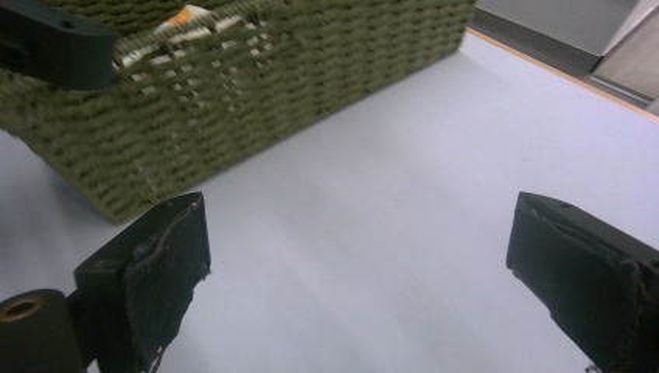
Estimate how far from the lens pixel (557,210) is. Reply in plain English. Roughly 7.7 centimetres from the viewpoint.
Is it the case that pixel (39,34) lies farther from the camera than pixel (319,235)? no
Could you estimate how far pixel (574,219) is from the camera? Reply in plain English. It's roughly 7.4 centimetres from the lens.
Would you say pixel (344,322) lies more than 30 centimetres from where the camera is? no
